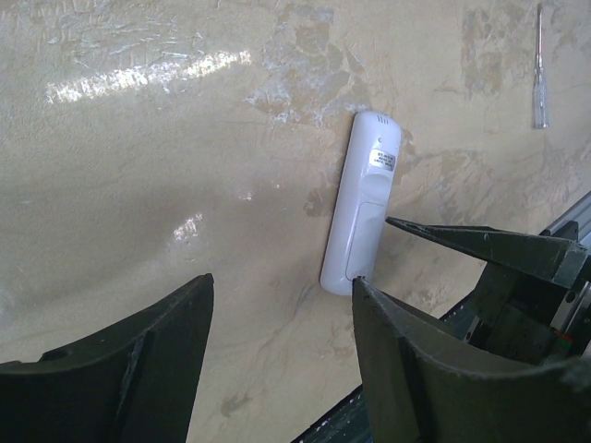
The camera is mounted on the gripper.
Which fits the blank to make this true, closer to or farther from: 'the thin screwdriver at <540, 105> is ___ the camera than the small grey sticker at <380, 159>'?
farther from
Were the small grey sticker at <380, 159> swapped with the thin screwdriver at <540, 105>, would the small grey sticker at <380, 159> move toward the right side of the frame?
yes
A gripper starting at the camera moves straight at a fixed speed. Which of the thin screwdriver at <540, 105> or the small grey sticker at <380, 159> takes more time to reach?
the thin screwdriver
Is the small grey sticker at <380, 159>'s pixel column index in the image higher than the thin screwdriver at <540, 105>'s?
no
